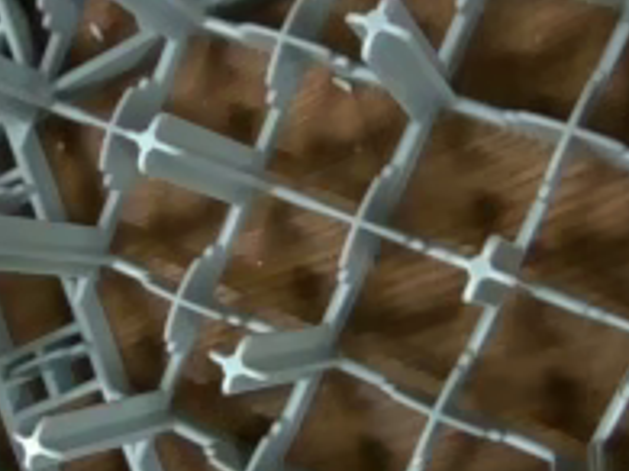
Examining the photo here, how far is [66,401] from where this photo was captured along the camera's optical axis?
0.31 metres

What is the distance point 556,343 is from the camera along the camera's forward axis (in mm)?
296

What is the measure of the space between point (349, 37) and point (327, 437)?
0.11 meters

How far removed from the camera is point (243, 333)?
31.0 cm

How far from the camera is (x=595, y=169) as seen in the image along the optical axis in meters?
0.29

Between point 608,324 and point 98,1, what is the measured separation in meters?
0.17

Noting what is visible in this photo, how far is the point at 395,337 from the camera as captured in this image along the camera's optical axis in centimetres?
30.4

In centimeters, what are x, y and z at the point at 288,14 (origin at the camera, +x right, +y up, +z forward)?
(-0.9, 6.2, 31.5)

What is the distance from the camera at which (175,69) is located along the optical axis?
31.7 centimetres

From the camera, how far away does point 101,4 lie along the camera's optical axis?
0.33m

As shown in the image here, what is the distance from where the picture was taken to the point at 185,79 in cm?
32.4

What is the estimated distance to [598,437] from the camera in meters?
0.28

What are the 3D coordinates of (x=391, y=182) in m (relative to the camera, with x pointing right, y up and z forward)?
(0.019, 0.014, 0.296)

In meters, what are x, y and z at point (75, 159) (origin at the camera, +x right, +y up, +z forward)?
(-0.075, 0.025, 0.330)

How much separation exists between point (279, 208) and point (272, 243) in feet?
0.03
